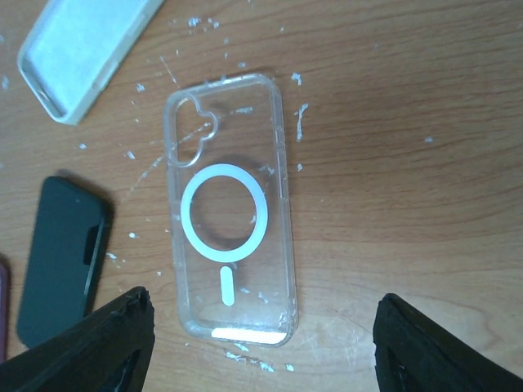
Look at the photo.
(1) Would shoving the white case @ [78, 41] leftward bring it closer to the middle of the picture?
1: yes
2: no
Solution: 2
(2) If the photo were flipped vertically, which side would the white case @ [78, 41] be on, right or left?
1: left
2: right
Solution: 1
